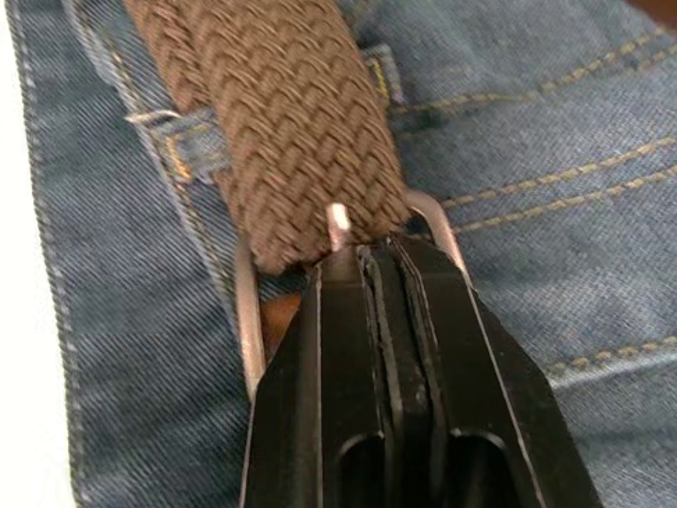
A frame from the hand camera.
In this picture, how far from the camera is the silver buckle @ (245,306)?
0.097 meters
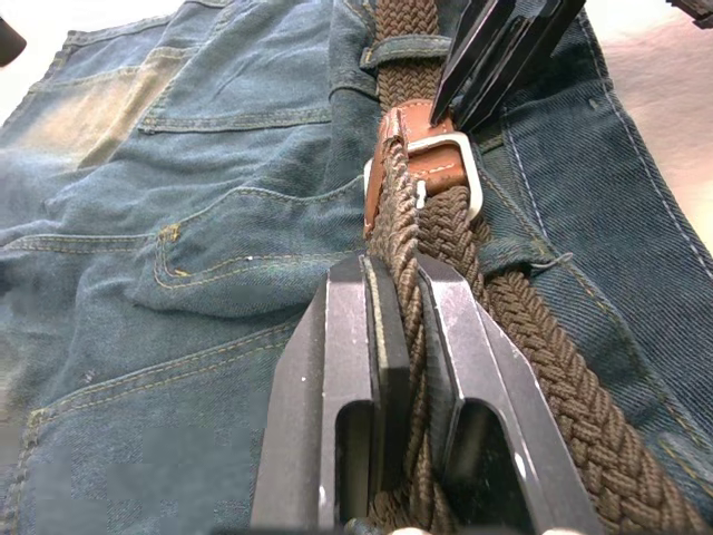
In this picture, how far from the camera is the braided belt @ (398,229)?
0.085 meters
